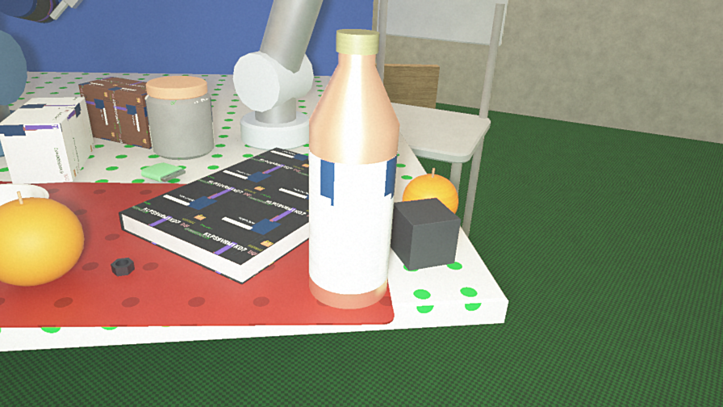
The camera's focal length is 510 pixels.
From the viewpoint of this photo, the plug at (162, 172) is twenty-five inches away.
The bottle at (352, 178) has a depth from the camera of fourteen inches.
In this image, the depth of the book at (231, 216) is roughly twenty inches.
